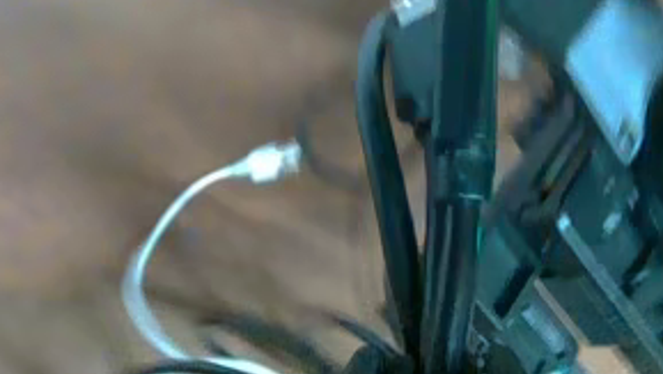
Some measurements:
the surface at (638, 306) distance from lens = 171 mm
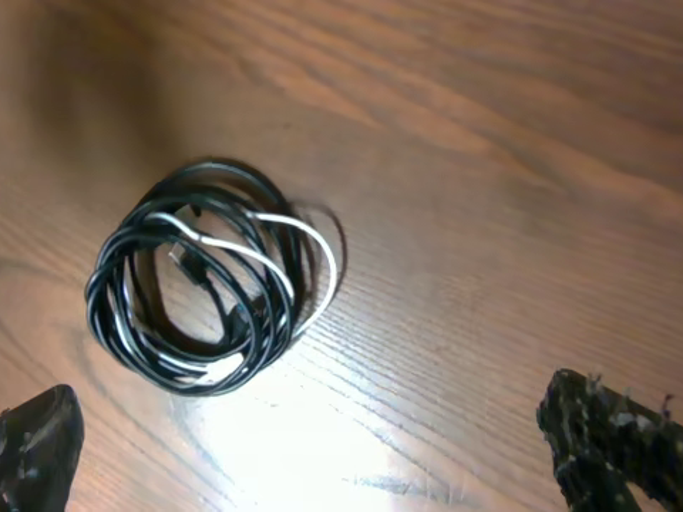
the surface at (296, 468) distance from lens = 295 mm
